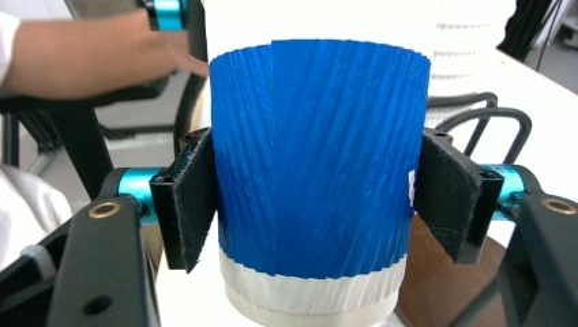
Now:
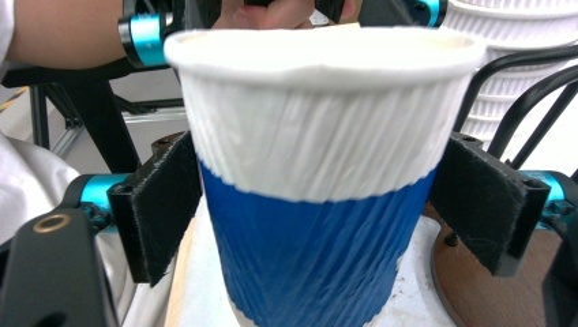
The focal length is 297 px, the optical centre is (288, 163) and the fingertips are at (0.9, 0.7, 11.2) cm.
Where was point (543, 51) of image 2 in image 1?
[451, 98]
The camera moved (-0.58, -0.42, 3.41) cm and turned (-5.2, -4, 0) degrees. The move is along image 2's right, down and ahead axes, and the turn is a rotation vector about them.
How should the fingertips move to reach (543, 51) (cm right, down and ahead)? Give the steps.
In image 1: (451, 98)
Lens distortion: small
With the camera's turn undone = (451, 98) rotated by (5.2, 4, 0) degrees = (484, 66)
Shift in x = 484 − 543 = -59 px
Pixels from centre = 484 − 288 = 196 px
Depth = (focal length × move right − pixels from centre × move ahead) ÷ shift = (297 × (-0.58) − 196 × 3.41) ÷ (-59) = (-172.26 − 668.36) ÷ (-59) = -840.62 ÷ (-59) = 14.2 cm
Right of the camera = (x − centre x) × depth ÷ focal length = (543 − 288) × 14.2 ÷ 297 = 12.2 cm
Down from the camera = (y − centre y) × depth ÷ focal length = (51 − 163) × 14.2 ÷ 297 = -5.4 cm
Offset = (right, down, depth) − fingertips = (12.2, -5.4, 14.2) − (0.9, 0.7, 11.2) = (11.3, -6.1, 3.0) cm
Would closing now pinch that exact spot? no
